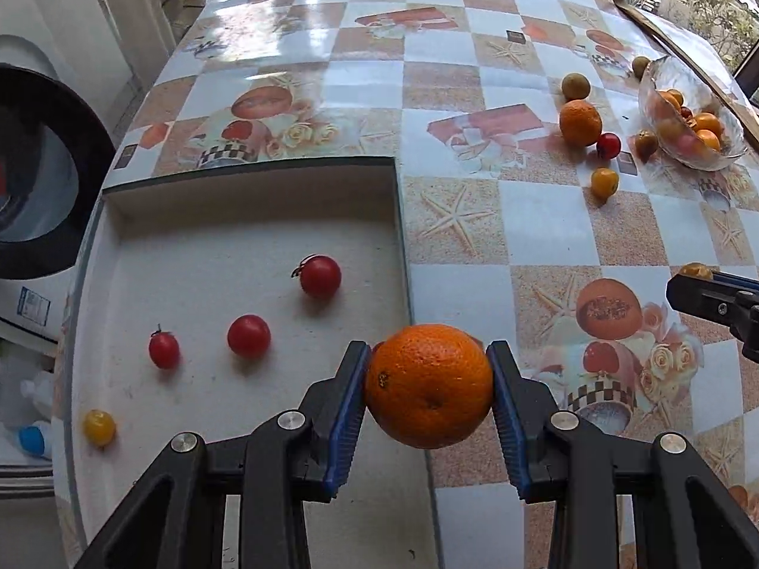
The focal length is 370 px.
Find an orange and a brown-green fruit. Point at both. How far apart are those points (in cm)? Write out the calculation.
Orange: pixel (430, 383), depth ≈ 9.3 cm
Brown-green fruit: pixel (575, 87), depth ≈ 27.8 cm
Offset across the image ≈ 22.1 cm
Depth offset = 27.8 - 9.3 = 18.5 cm
Distance = √(offset across the image² + depth offset²) = √(22.1² + 18.5²) = 28.8 cm
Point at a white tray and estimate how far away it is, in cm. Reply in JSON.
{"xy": [188, 253], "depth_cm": 19.6}
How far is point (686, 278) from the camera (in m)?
0.147
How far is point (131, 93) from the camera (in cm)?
94.9
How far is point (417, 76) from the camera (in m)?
0.281
